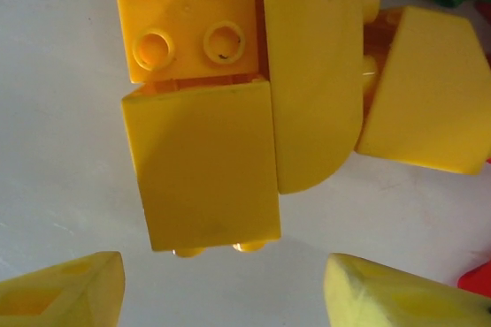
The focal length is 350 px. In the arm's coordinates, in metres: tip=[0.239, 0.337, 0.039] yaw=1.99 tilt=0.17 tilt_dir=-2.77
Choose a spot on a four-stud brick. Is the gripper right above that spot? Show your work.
Four-stud brick: at (187, 8)
Where the gripper would land: (224, 223)
Offset right in the image: about -0.010 m
Offset up in the image: about 0.067 m
Image right, in the arm's axes = (cos(yaw), sin(yaw)) = (cos(1.99), sin(1.99)) = (-0.407, 0.913)
Image up, in the arm's axes = (-sin(yaw), cos(yaw)) = (-0.913, -0.407)
Move = offset right * image right + offset up * image up = -0.010 * (-0.407, 0.913) + 0.067 * (-0.913, -0.407) = (-0.057, -0.036) m
Target = tip + move = (0.239, 0.337) + (-0.057, -0.036) = (0.182, 0.301) m
Distance to move = sqrt((-0.057)^2 + (-0.036)^2) = 0.067 m
Lined up (within 0.02 m)? 0.067 >= 0.02, so no
